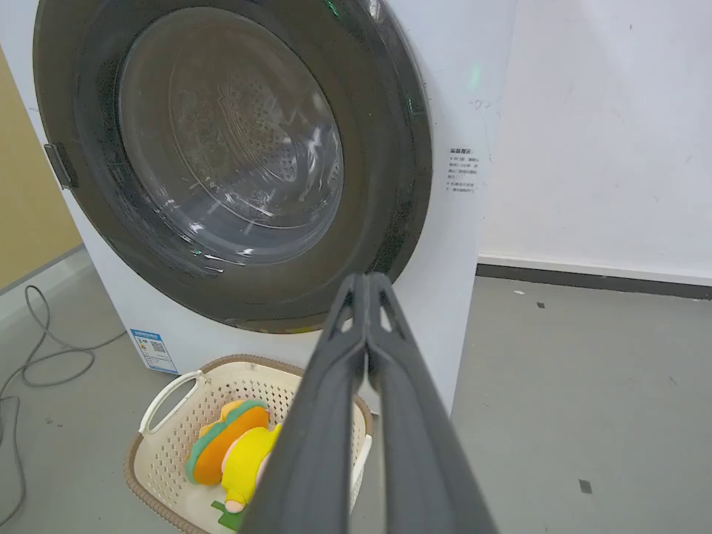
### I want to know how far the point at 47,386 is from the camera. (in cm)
77.1cm

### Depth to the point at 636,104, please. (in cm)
71.1cm

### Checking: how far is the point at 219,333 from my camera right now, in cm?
62.5cm

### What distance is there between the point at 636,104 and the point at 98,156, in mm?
961mm

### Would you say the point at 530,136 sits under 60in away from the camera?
yes

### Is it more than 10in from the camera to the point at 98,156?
yes

